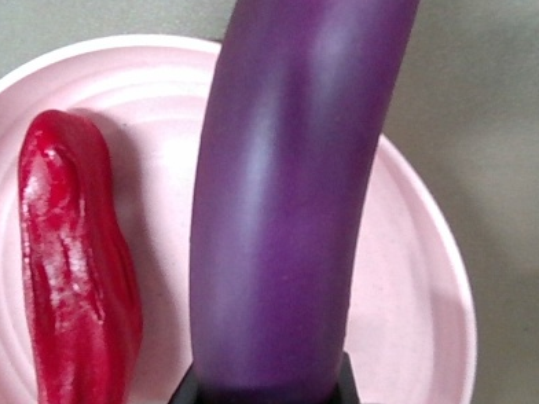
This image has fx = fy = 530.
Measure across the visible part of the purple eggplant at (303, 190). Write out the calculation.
Physical size ≈ 3.4 cm
Opposite edges: (197, 168), (362, 203)
Size in pixels = √((362 - 197)² + (203 - 168)²) = 169 px
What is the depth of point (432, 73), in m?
0.165
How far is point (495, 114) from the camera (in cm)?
16.4
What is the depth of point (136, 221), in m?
0.194
